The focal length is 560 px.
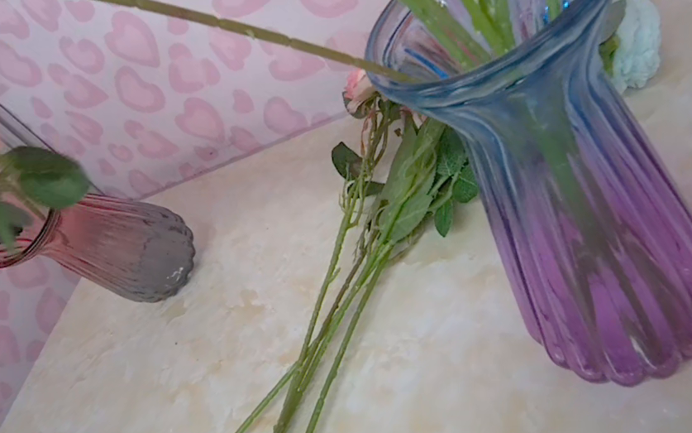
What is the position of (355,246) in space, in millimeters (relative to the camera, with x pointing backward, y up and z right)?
(-511, -25, 8)

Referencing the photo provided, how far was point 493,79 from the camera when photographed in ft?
0.591

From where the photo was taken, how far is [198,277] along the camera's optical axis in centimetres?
63.4

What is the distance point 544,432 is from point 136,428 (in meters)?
0.384

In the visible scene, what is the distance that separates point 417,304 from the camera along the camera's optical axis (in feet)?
1.415

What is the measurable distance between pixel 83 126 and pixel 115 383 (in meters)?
0.392

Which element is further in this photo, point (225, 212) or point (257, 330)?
point (225, 212)

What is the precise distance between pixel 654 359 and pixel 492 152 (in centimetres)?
14.5

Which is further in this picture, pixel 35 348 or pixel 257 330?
pixel 35 348

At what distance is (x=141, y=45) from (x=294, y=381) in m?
0.465

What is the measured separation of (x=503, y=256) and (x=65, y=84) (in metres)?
0.698

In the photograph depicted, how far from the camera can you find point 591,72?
0.696 ft

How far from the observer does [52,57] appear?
735 mm

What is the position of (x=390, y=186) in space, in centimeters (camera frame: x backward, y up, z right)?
(-48.7, 2.4, 3.9)

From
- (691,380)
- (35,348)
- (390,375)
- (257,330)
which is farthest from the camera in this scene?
(35,348)

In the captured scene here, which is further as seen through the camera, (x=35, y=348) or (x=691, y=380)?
(x=35, y=348)

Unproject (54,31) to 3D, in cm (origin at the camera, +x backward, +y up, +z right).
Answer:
(-70.4, 22.2, -37.4)

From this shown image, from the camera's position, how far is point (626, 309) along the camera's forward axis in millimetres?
269

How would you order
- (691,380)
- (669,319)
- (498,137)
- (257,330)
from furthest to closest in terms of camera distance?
(257,330) → (691,380) → (669,319) → (498,137)

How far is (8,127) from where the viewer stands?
0.828 metres

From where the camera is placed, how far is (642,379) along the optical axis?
299 millimetres

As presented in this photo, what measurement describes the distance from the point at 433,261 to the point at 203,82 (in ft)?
1.374

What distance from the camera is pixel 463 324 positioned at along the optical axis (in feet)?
1.305
